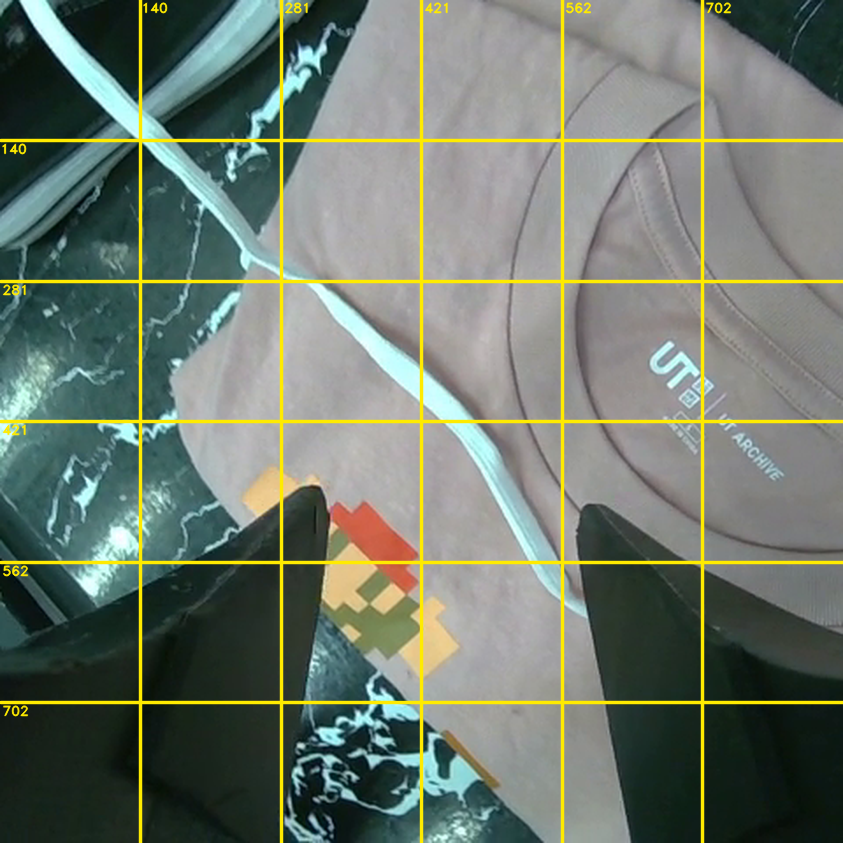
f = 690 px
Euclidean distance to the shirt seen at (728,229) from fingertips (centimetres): 12.7
